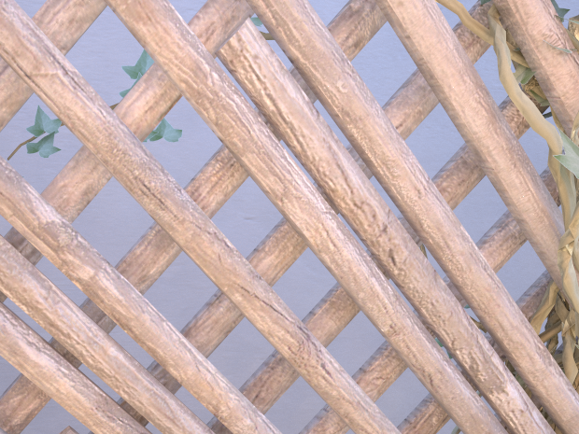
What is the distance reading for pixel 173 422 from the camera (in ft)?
2.09

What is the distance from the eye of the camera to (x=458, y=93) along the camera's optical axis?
2.33ft

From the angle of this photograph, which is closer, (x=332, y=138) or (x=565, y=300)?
(x=332, y=138)

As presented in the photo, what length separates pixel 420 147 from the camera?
2.24 meters

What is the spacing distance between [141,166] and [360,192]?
176mm

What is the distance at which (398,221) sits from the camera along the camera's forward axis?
70cm

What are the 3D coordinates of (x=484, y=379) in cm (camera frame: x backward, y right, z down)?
(-74, 19, 14)

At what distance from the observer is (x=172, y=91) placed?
2.29 ft

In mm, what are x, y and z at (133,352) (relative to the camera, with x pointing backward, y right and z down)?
(-2083, -417, 335)

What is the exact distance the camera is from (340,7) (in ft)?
7.16

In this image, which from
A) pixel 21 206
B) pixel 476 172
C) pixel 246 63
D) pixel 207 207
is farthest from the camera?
pixel 476 172

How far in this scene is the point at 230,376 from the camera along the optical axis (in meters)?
2.14

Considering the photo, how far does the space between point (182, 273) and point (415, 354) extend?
145 centimetres

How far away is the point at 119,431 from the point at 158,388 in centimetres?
5

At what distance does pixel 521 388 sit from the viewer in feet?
2.47

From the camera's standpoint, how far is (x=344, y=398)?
69cm

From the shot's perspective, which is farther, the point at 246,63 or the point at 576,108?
the point at 576,108

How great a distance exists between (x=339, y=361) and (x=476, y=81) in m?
1.57

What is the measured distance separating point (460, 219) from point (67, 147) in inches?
40.5

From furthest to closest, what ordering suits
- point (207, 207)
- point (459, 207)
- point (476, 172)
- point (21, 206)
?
1. point (459, 207)
2. point (476, 172)
3. point (207, 207)
4. point (21, 206)

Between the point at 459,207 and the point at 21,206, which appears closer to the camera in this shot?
the point at 21,206

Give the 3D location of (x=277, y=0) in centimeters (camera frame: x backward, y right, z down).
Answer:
(-66, -1, -14)

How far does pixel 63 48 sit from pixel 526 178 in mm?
386
